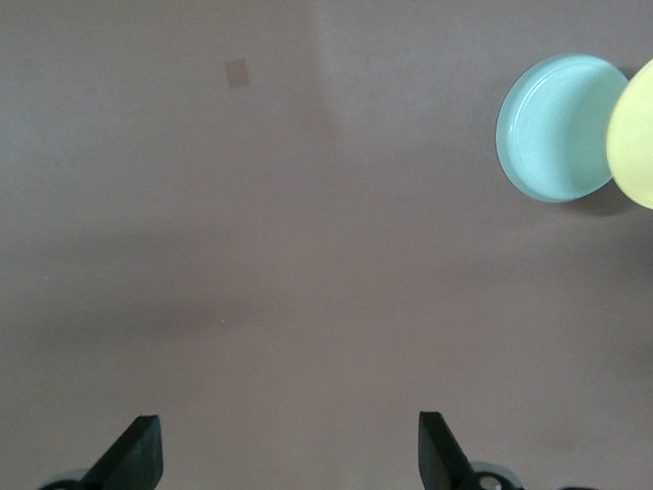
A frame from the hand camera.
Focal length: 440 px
**Which is more close to camera, the yellow plate at <647, 134> or the green plate at <558, 129>?**
It looks like the yellow plate is nearer.

**How far is the spot at <613, 12> from where the picture was taken?**
The spot at <613, 12> sits about 52.8cm away.

**How far from the camera would you say the spot at <199, 64> is?**
Roughly 49.7cm.

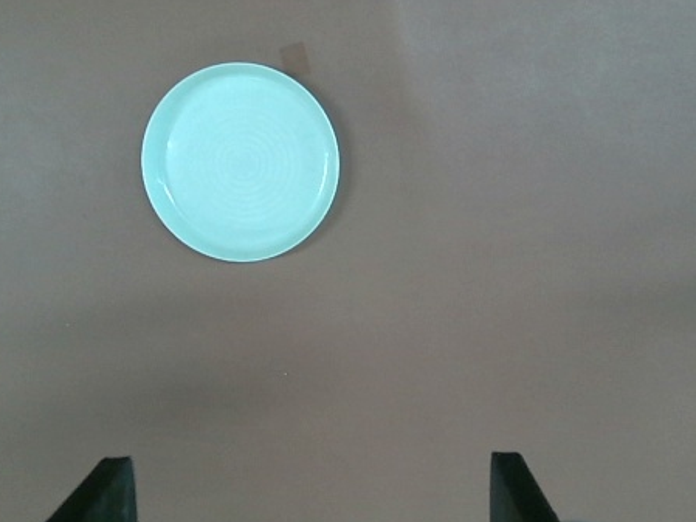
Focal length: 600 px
**How far is the spot at <403, 312> from where the picture was taken?**
The spot at <403, 312> sits about 59.2cm away.

**How far from the camera would you say the green plate at <241, 163> is?**
Roughly 57.2cm.

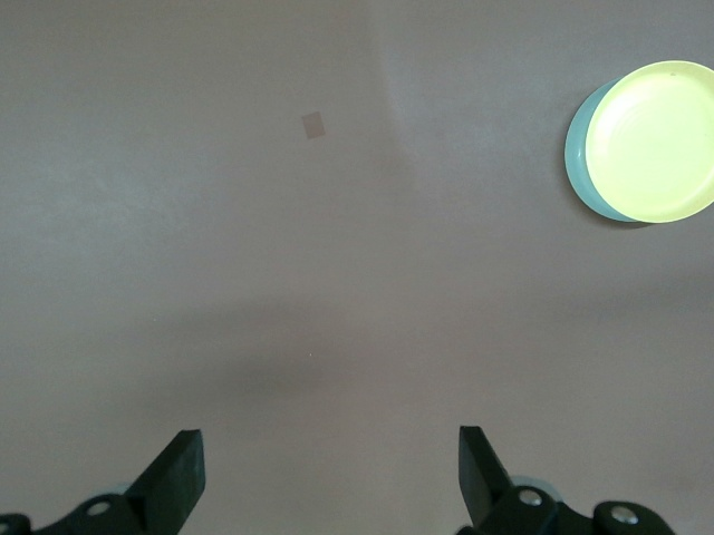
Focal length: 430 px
**How far is the yellow plate at <653, 140> from where the picture was taken?**
The yellow plate at <653, 140> sits about 51.6cm away.

**How far from the camera would you say the spot at <161, 30> is?**
Roughly 54.1cm.

